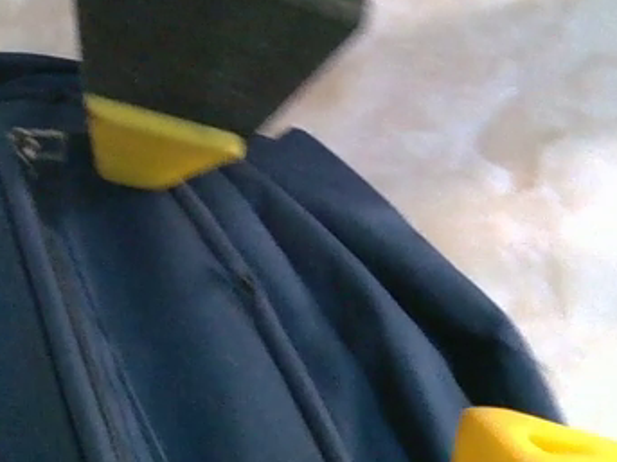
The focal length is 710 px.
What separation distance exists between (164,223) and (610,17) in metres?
0.230

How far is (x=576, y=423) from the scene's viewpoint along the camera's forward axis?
237 mm

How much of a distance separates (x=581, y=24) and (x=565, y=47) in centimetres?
1.5

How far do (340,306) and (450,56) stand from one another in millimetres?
163

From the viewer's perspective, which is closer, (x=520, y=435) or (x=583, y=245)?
(x=520, y=435)

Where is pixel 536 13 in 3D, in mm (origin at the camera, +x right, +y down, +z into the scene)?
(96, -93, 309)

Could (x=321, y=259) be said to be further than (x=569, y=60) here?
No

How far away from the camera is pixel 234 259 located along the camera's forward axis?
0.541 feet

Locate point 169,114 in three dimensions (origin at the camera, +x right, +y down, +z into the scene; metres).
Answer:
(-0.028, -0.023, 0.139)

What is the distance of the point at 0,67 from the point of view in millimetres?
216

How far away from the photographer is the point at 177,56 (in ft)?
0.430

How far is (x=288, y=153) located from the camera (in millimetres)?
215

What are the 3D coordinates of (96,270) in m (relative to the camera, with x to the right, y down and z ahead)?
(-0.049, 0.009, 0.161)

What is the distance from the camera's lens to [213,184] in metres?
0.183

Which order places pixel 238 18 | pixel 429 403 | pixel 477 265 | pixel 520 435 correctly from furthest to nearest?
1. pixel 477 265
2. pixel 429 403
3. pixel 238 18
4. pixel 520 435

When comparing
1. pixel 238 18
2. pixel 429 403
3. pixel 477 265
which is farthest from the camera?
pixel 477 265

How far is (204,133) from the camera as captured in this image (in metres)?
0.143

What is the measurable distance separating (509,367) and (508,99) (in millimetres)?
140

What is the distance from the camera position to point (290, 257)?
0.180 m

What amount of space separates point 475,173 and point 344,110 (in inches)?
2.24

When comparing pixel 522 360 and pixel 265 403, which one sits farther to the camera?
pixel 522 360

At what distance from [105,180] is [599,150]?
0.193 m

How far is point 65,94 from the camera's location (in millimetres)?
207
